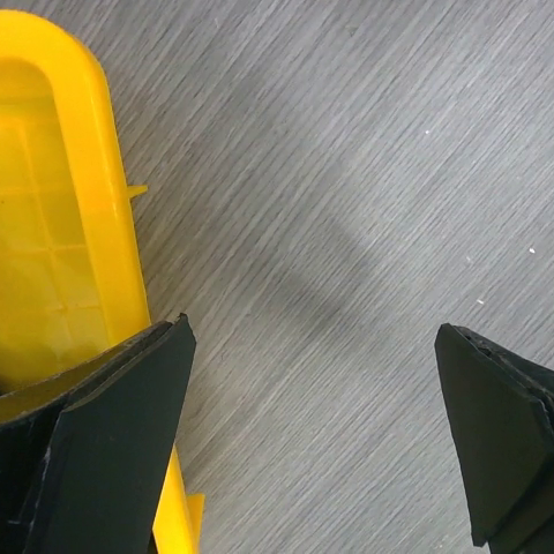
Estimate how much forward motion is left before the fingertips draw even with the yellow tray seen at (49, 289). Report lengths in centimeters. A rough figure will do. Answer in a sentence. Measured along the approach axis, the fingertips are short of the yellow tray seen at (49, 289) by 4 centimeters.
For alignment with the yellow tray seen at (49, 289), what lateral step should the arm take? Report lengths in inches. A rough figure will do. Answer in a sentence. The TCP must translate sideways to align with the yellow tray seen at (49, 289), by 4 inches to the left.
